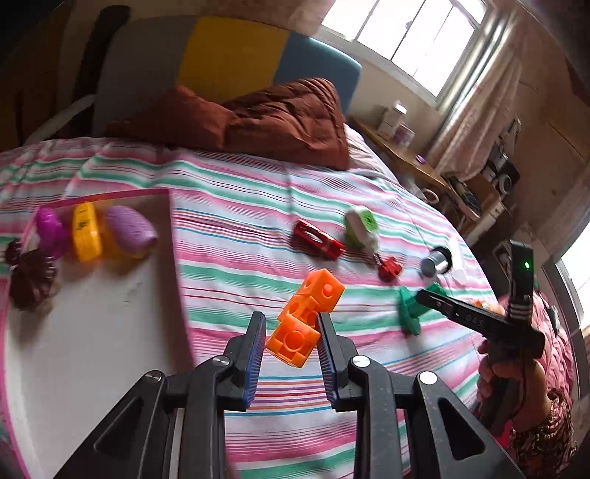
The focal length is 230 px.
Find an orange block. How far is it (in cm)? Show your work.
Pixel: (294, 340)
Endpoints: (274, 330), (310, 352)
Apparent span = √((310 − 274)² + (352 − 330)²) = 42 px
True span ≈ 2.1 cm
Depth = focal length × true span ÷ apparent span = 230 × 2.1 ÷ 42 = 11.5 cm
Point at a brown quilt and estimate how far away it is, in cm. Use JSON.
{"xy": [294, 122], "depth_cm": 41.4}
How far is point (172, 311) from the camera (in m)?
0.167
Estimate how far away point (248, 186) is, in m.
0.325
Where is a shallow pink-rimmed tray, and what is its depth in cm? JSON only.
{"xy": [113, 325], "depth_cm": 13.7}
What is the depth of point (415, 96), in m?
1.067
